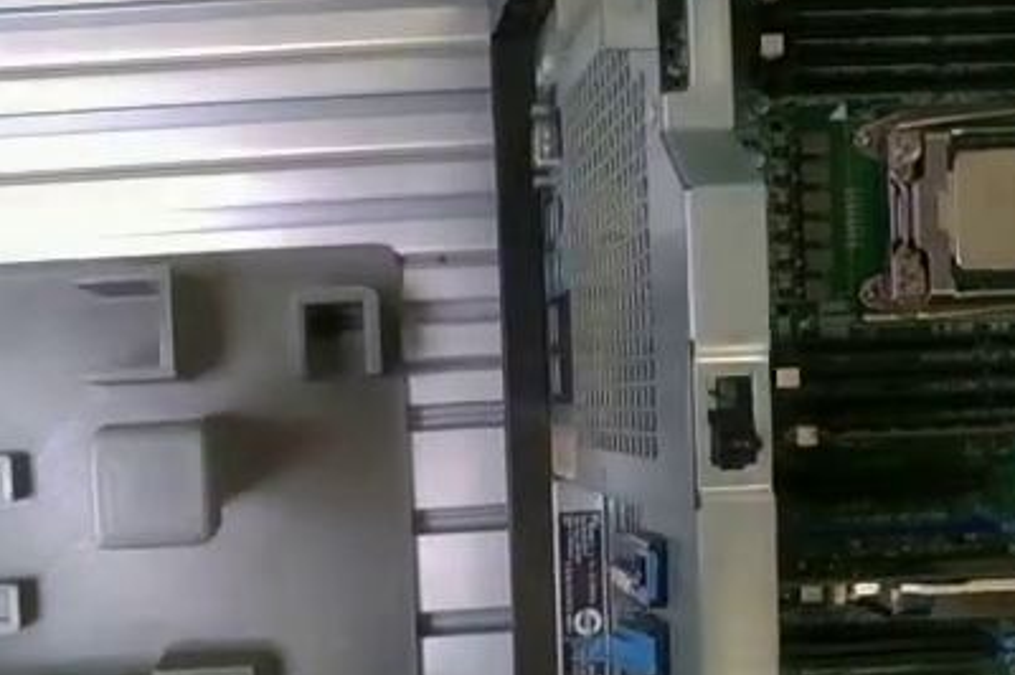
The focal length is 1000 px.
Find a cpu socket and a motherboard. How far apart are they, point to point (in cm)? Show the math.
Cpu socket: at (998, 194), depth ≈ 35.3 cm
Motherboard: at (957, 125), depth ≈ 35.7 cm
Gap in the image plane ≈ 2.8 cm
Depth gap = 35.7 - 35.3 = 0.4 cm
Distance = sqrt(gap in the image plane^2 + depth gap^2) = sqrt(2.8^2 + 0.4^2) = 2.8 cm
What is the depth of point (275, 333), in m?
0.369
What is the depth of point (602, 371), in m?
0.285
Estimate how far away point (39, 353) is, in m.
0.368
